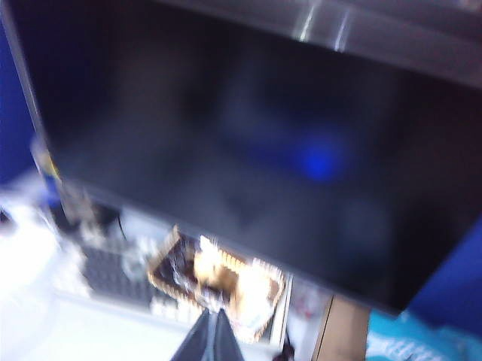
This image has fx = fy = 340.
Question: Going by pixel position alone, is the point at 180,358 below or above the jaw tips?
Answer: The point at 180,358 appears below the jaw tips in the image.

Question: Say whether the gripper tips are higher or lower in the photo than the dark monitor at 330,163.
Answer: In the photo, the gripper tips appear lower than the dark monitor at 330,163.

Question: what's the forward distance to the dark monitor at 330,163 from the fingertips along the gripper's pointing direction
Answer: The dark monitor at 330,163 is 27.8 cm ahead.

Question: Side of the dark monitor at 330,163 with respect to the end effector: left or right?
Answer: The dark monitor at 330,163? right.

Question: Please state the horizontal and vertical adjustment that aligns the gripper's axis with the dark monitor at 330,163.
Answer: It's 9.9 cm right and 10.5 cm down in the gripper's frame.

